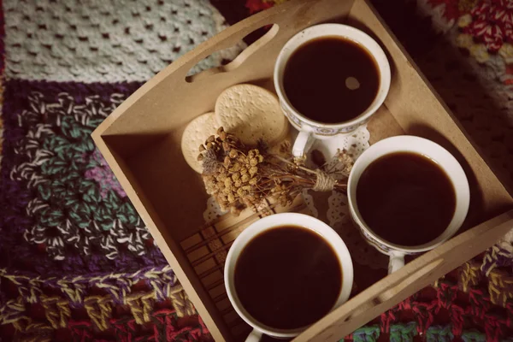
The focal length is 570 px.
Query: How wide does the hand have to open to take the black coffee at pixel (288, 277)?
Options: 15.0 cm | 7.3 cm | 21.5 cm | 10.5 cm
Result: 7.3 cm
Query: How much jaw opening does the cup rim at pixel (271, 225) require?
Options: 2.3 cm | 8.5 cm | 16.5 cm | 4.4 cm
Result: 8.5 cm
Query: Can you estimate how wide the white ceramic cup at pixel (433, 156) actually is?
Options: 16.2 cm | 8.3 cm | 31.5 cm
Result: 8.3 cm
